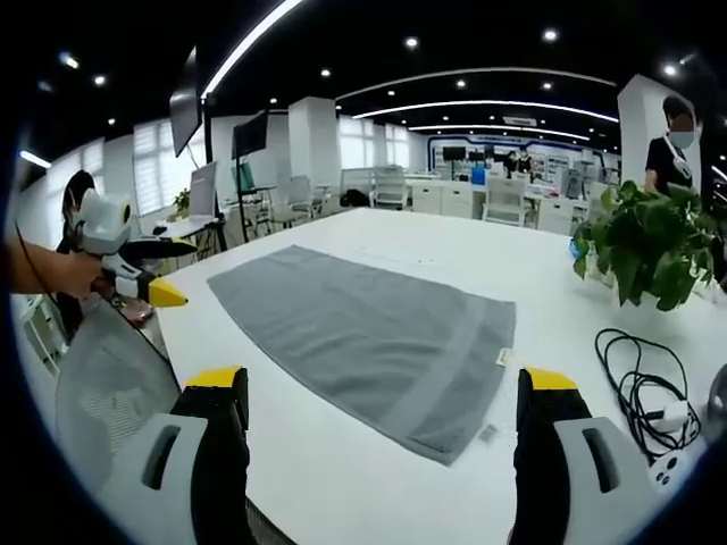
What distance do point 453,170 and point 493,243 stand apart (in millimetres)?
5374

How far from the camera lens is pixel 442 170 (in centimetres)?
594.9

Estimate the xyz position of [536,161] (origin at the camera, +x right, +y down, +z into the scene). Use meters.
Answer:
(4.326, -2.809, 5.006)

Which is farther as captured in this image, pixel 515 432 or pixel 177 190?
pixel 177 190

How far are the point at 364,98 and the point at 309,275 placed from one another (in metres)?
5.65

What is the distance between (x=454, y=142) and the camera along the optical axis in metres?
5.97

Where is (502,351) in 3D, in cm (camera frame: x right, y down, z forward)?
(18.9, 12.8, 30.9)

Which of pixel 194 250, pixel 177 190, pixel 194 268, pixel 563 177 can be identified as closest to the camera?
pixel 194 250

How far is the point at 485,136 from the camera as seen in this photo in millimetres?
5658

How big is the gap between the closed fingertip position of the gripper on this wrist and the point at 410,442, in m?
0.15

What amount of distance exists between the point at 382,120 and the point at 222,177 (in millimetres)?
4597

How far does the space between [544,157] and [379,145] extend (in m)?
4.70

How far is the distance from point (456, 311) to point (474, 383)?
0.17 metres

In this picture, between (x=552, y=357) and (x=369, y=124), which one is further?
(x=369, y=124)

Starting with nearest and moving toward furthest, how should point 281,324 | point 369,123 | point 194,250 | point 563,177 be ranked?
point 194,250
point 281,324
point 563,177
point 369,123

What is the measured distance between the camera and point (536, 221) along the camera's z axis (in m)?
2.23

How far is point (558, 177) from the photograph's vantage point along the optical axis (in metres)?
2.52

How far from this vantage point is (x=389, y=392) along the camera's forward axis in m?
0.27

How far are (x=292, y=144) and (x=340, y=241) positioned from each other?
175.31 inches

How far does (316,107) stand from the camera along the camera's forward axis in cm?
397.1

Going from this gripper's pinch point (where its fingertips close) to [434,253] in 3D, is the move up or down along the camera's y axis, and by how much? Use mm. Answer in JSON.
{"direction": "up", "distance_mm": 91}

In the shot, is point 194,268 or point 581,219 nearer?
point 194,268

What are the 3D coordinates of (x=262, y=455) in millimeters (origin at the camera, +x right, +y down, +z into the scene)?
(-121, 203, 176)

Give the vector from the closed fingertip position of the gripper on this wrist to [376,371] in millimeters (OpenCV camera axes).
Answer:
(-11, 86, 173)

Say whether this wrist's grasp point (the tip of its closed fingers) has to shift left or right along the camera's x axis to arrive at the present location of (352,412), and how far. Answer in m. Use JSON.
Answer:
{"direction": "left", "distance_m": 0.038}

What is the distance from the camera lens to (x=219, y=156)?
386.2cm

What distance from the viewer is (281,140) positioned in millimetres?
4481
